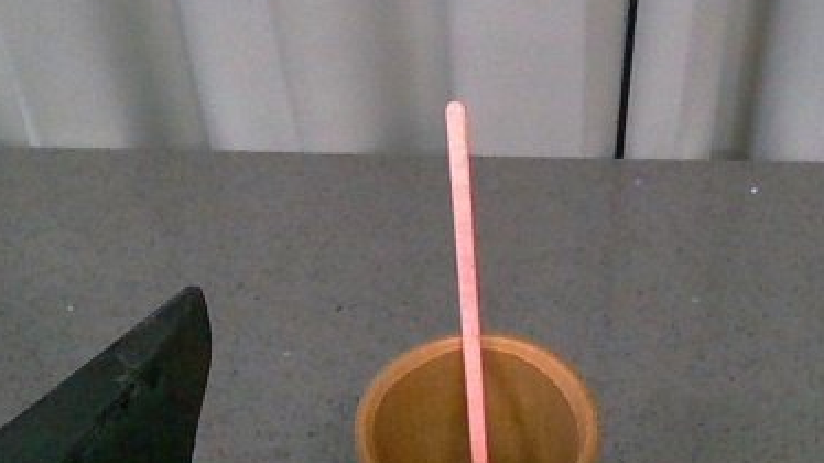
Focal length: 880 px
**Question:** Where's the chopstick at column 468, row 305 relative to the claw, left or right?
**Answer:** Left

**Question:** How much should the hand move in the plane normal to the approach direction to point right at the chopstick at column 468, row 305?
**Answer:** 1.3 cm left / 14.2 cm down

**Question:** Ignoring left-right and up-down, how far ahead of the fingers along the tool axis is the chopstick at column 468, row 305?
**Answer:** 15.9 cm

